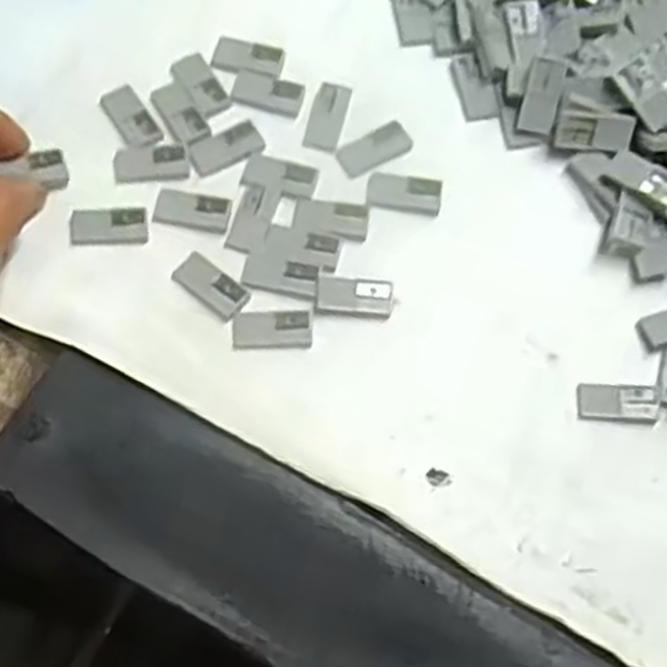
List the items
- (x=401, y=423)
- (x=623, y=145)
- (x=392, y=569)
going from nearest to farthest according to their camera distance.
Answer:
(x=392, y=569) < (x=401, y=423) < (x=623, y=145)

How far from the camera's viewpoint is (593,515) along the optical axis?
1.027ft

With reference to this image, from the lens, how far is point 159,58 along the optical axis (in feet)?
1.212

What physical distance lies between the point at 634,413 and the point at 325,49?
19.1cm

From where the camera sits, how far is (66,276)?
12.65 inches

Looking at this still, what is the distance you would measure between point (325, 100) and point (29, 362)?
0.157 metres

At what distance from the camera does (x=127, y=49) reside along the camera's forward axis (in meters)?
0.372

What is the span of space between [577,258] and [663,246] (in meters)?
0.032

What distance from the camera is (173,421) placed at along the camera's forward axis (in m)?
0.296

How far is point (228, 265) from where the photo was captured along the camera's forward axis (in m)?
0.334

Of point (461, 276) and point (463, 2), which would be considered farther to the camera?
point (463, 2)

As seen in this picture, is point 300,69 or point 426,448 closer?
point 426,448

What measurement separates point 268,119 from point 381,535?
0.172 metres

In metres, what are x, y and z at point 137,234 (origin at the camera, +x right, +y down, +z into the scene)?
(-0.074, -0.037, 0.335)

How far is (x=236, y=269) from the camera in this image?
33.4cm

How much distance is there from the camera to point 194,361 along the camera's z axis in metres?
0.311

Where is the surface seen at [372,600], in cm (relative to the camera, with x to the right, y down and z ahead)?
(1.2, 8.6, 28.3)

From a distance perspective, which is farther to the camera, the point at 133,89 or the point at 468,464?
the point at 133,89

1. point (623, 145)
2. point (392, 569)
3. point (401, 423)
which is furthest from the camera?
point (623, 145)

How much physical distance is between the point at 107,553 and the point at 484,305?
16.2 cm

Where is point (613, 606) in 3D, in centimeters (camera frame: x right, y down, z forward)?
(9.4, 9.2, 30.1)

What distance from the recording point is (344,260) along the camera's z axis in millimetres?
339

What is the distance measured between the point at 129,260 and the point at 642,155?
20.1cm
